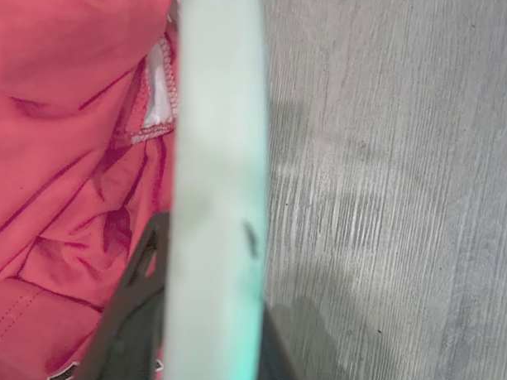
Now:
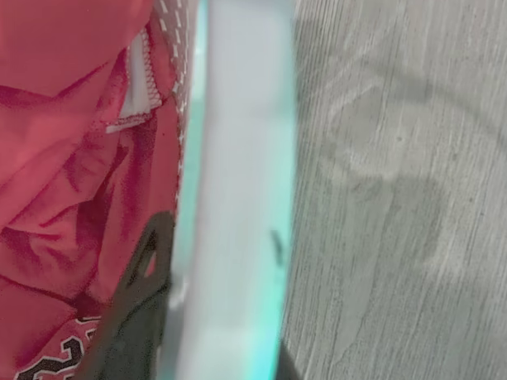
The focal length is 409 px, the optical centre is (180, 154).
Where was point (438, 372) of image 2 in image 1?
[392, 106]
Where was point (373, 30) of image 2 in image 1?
out of view
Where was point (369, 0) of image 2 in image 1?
out of view
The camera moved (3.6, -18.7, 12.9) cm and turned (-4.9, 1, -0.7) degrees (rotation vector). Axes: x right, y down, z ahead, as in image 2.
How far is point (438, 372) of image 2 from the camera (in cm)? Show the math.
Match in image 1: (392, 106)
Lens distortion: too large to triangulate
Depth ≈ 21.7 cm
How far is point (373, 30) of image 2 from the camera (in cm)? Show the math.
Match in image 1: out of view, so can't triangulate
Depth ≈ 20.8 cm
